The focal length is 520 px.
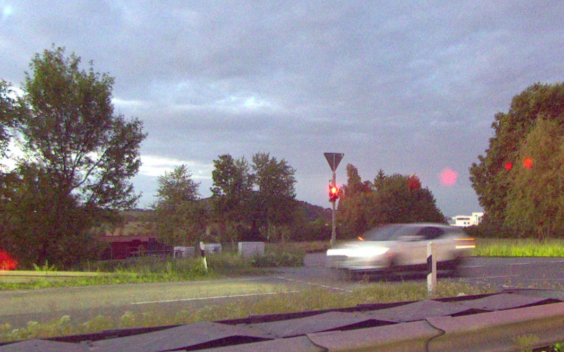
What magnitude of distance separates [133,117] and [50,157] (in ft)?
9.80

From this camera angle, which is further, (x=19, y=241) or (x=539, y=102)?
(x=539, y=102)

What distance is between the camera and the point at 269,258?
19790 millimetres

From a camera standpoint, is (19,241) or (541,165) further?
(541,165)

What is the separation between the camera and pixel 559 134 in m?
37.5

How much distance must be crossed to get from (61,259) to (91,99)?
16.9 feet

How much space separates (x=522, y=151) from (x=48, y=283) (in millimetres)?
30054

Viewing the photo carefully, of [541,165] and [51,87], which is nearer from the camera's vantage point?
[51,87]

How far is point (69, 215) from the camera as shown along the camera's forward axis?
712 inches

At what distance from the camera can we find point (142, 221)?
7143 cm

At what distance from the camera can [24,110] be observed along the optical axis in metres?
15.9

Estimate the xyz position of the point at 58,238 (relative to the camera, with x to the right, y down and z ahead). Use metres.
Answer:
(-7.60, 2.05, 17.42)

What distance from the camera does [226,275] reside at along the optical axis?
15849 millimetres

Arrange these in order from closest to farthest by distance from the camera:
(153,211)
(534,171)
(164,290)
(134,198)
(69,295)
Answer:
(69,295)
(164,290)
(134,198)
(534,171)
(153,211)

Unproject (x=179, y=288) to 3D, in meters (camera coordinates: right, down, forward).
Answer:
(-2.57, 2.71, 12.89)

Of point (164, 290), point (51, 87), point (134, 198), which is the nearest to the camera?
point (164, 290)

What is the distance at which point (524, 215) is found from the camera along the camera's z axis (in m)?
34.3

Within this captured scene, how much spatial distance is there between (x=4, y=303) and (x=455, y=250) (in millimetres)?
12179

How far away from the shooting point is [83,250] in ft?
56.0

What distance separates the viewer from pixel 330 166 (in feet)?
66.9

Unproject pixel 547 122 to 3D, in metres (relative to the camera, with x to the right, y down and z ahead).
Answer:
(16.97, -3.20, 34.23)

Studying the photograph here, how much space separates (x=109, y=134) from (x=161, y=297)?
7765mm

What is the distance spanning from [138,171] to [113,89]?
290 centimetres
